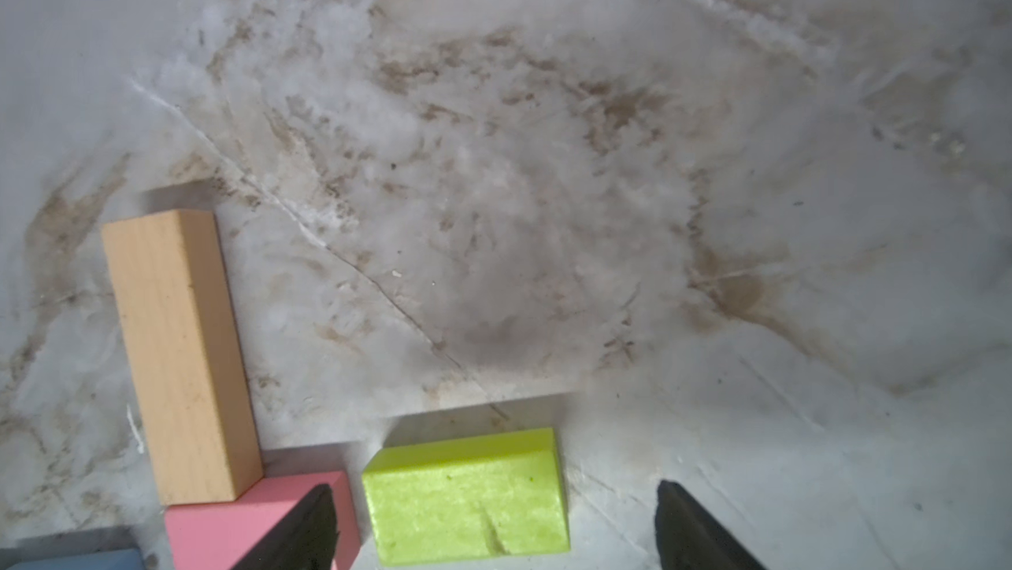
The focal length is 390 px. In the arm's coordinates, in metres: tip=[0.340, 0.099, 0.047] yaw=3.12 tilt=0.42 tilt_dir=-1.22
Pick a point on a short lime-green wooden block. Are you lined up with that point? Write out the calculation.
Short lime-green wooden block: pixel (469, 500)
Spot straight below the gripper: (509, 466)
Gap right in the picture ~ -0.013 m
Gap up in the picture ~ -0.011 m
Picture right, in the arm's axes = (cos(yaw), sin(yaw)) = (cos(3.12), sin(3.12)) = (-1.000, 0.022)
Picture up, in the arm's axes = (-sin(yaw), cos(yaw)) = (-0.022, -1.000)
Move = gap right * picture right + gap up * picture up = -0.013 * (-1.000, 0.022) + (-0.011) * (-0.022, -1.000) = (0.013, 0.011) m
New position = tip + move = (0.340, 0.099) + (0.013, 0.011) = (0.353, 0.110) m
Distance to move = sqrt(0.013**2 + 0.011**2) = 0.017 m
Lined up (within 0.02 m)? 0.017 < 0.02, so yes
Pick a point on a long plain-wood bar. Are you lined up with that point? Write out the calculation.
Long plain-wood bar: pixel (178, 352)
Spot straight below the gripper: (509, 466)
Gap right in the picture ~ -0.107 m
Gap up in the picture ~ 0.028 m
Picture right, in the arm's axes = (cos(yaw), sin(yaw)) = (cos(3.12), sin(3.12)) = (-1.000, 0.022)
Picture up, in the arm's axes = (-sin(yaw), cos(yaw)) = (-0.022, -1.000)
Move = gap right * picture right + gap up * picture up = -0.107 * (-1.000, 0.022) + 0.028 * (-0.022, -1.000) = (0.106, -0.030) m
New position = tip + move = (0.340, 0.099) + (0.106, -0.030) = (0.446, 0.069) m
Distance to move = sqrt(0.106**2 + (-0.030)**2) = 0.110 m
Lined up (within 0.02 m)? 0.110 >= 0.02, so no
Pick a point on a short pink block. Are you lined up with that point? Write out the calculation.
Short pink block: pixel (239, 530)
Spot straight below the gripper: (509, 466)
Gap right in the picture ~ -0.089 m
Gap up in the picture ~ -0.028 m
Picture right, in the arm's axes = (cos(yaw), sin(yaw)) = (cos(3.12), sin(3.12)) = (-1.000, 0.022)
Picture up, in the arm's axes = (-sin(yaw), cos(yaw)) = (-0.022, -1.000)
Move = gap right * picture right + gap up * picture up = -0.089 * (-1.000, 0.022) + (-0.028) * (-0.022, -1.000) = (0.090, 0.026) m
New position = tip + move = (0.340, 0.099) + (0.090, 0.026) = (0.430, 0.125) m
Distance to move = sqrt(0.090**2 + 0.026**2) = 0.094 m
Lined up (within 0.02 m)? 0.094 >= 0.02, so no
